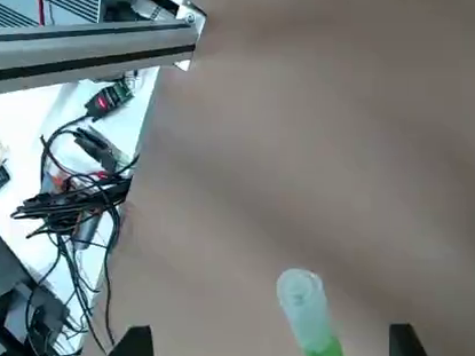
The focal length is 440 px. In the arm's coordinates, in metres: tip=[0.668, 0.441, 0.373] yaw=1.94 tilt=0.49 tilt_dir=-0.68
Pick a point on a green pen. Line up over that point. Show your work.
Green pen: at (301, 294)
Where the gripper would land: (440, 116)
Error right in the picture: about -0.010 m
Error up in the picture: about -0.015 m
Picture right, in the arm's axes = (cos(yaw), sin(yaw)) = (cos(1.94), sin(1.94)) = (-0.361, 0.933)
Picture up, in the arm's axes = (-sin(yaw), cos(yaw)) = (-0.933, -0.361)
Move = error right * picture right + error up * picture up = -0.010 * (-0.361, 0.933) + (-0.015) * (-0.933, -0.361) = (0.018, -0.004) m
Target = tip + move = (0.668, 0.441) + (0.018, -0.004) = (0.686, 0.437) m
Distance to move = sqrt(0.018^2 + (-0.004)^2) = 0.018 m
Lined up to begin with (within 0.02 m)? 0.018 < 0.02, so yes
